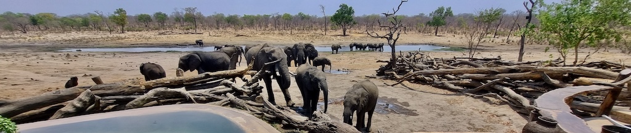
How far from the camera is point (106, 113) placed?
6.61m

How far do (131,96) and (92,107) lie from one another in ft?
2.78

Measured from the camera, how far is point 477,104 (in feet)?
31.7

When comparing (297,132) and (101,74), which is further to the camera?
(101,74)

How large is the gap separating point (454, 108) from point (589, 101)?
315 centimetres

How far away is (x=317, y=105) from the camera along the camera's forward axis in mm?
8914

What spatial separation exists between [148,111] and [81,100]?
56.6 inches

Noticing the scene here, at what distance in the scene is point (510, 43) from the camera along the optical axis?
126ft

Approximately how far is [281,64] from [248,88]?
4.15 ft

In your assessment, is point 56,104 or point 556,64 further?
point 556,64

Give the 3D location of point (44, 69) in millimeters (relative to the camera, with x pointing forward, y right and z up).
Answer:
(15992, -13753, -141)

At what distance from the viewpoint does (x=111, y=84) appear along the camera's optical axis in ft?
25.2

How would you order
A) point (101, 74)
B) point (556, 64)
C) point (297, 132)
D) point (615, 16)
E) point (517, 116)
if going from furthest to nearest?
1. point (101, 74)
2. point (556, 64)
3. point (615, 16)
4. point (517, 116)
5. point (297, 132)

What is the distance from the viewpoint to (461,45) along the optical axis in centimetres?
3978

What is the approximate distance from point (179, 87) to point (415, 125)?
642 centimetres

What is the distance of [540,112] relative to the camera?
414cm

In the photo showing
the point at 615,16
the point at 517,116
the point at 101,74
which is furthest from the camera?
the point at 101,74

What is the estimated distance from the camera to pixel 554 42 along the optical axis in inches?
463

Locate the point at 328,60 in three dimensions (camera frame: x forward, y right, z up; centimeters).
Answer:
(1769, 71, 33)

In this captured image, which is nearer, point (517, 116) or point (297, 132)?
point (297, 132)

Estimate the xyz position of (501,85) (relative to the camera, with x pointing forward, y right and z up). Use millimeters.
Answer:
(10562, 6231, -630)

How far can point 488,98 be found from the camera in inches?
403

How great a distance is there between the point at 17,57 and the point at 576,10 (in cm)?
3075
